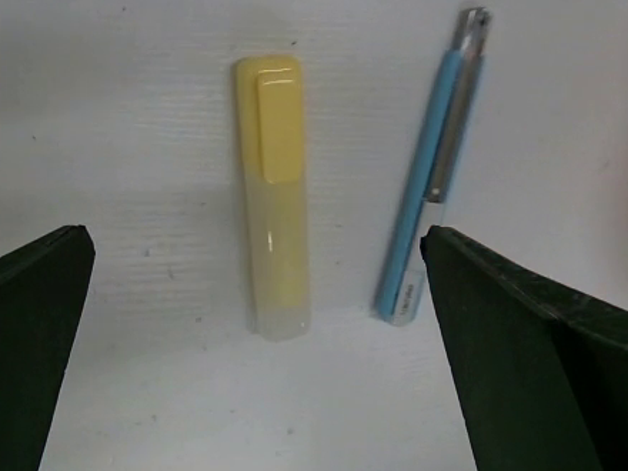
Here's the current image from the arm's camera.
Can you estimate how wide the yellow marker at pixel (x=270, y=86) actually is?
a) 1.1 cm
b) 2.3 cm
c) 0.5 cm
b

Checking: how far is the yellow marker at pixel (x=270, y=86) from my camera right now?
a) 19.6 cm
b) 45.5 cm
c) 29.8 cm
a

